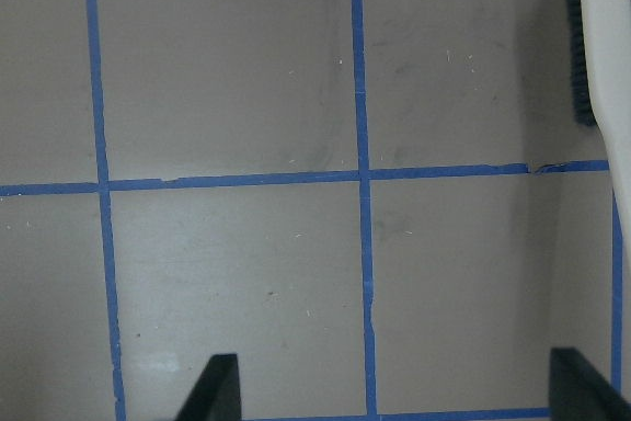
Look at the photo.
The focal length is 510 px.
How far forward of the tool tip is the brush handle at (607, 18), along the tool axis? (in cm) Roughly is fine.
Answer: 28 cm.
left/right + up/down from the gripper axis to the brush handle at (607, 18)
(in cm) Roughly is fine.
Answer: It's 20 cm right and 16 cm up in the gripper's frame.
